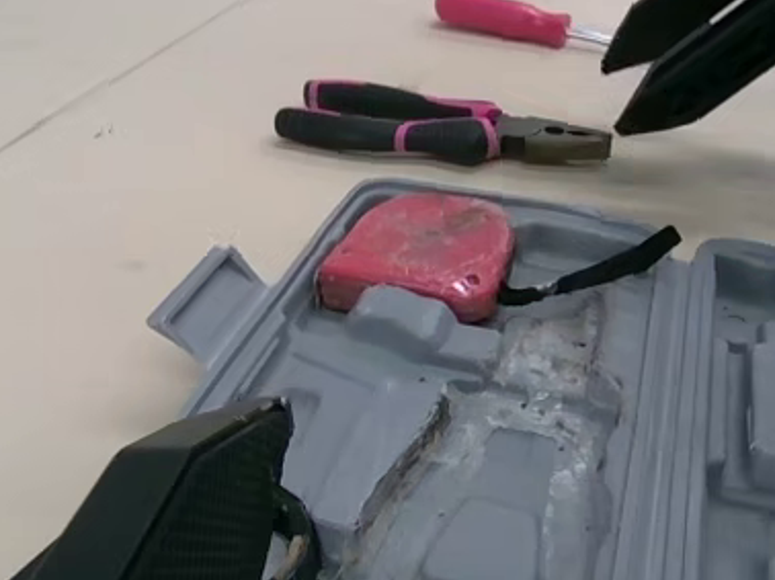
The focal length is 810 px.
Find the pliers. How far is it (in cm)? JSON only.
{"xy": [353, 117], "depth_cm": 37.1}
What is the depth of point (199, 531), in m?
0.07
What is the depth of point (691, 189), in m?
0.36
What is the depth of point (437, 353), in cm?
24.7
